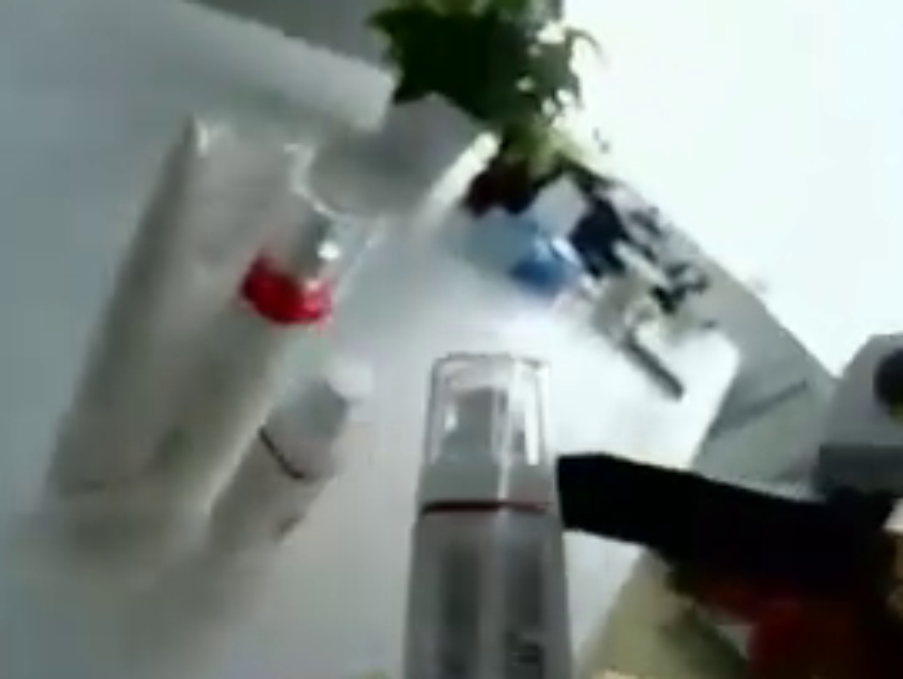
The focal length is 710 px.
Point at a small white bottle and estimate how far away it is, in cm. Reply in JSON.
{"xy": [299, 449], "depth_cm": 25.4}
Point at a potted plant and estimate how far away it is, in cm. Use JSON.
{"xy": [483, 55], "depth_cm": 93.1}
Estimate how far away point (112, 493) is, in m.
0.26
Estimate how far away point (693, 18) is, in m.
2.05
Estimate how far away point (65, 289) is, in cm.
36.7
